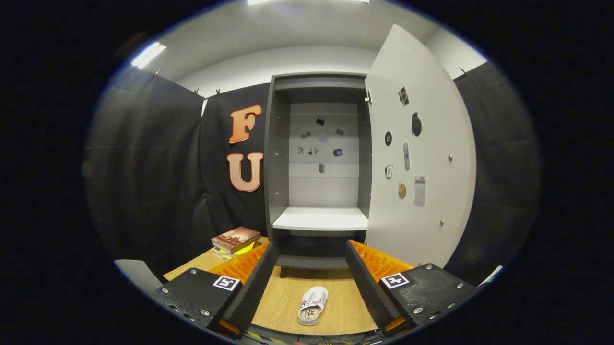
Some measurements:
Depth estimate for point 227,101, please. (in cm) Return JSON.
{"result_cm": 66.0}
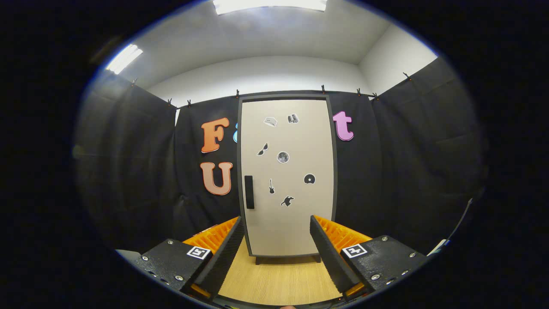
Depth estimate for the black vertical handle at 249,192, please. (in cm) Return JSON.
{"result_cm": 44.0}
